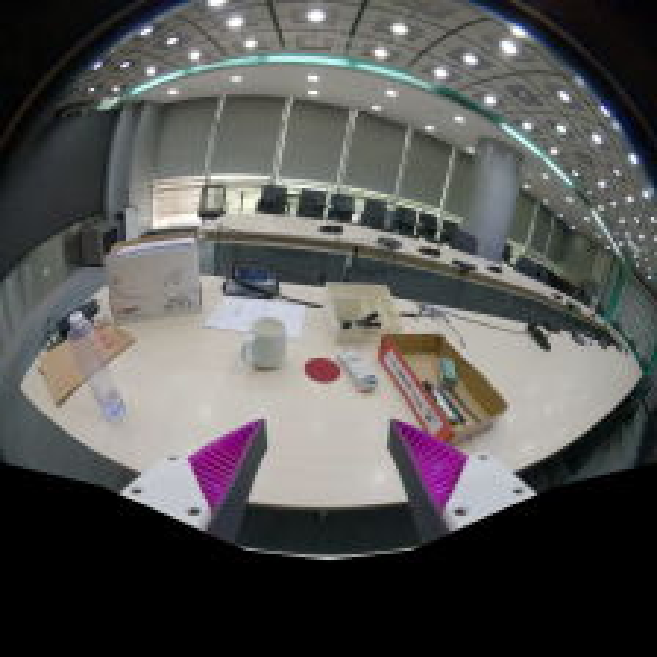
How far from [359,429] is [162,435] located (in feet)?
1.298

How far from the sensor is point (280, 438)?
17.47 inches

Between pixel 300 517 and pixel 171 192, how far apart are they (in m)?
5.733

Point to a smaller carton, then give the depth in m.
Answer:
(359, 309), 0.815 m

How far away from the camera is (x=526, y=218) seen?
556.0 centimetres

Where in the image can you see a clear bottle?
[109, 397]

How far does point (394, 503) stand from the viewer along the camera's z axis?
1.176 ft

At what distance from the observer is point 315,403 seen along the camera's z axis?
537 millimetres

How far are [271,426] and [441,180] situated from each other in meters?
6.654

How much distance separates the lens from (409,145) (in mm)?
4518

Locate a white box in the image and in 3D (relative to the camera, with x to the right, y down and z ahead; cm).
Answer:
[153,280], at (-51.6, -13.8, 61.1)

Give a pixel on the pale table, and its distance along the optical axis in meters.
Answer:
(329, 429), 0.482 meters

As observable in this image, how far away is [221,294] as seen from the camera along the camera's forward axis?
0.870 meters

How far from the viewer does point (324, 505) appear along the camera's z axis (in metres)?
0.343

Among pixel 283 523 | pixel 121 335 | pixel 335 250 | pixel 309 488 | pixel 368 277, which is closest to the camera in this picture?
pixel 309 488

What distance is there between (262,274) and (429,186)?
5941 mm

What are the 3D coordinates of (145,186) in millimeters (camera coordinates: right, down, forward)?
(-3633, -2766, 3390)

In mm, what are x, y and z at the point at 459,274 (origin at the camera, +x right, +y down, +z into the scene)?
(1158, -475, 2066)

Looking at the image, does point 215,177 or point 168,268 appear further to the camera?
point 215,177

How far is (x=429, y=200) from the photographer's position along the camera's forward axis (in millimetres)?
5405

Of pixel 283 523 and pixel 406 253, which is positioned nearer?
pixel 283 523

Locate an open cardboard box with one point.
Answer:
(441, 382)
